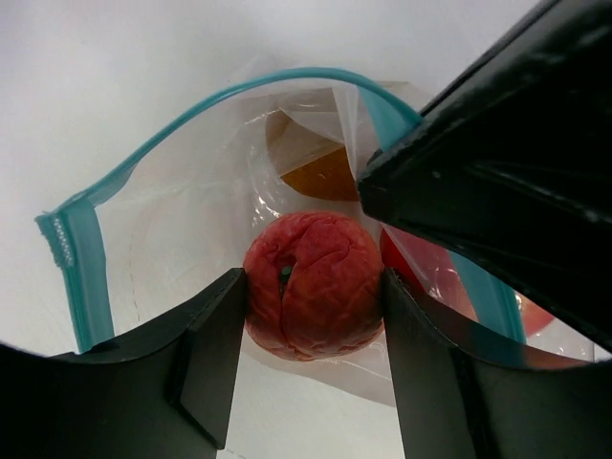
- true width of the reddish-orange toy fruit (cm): 5
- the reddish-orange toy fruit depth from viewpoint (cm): 13
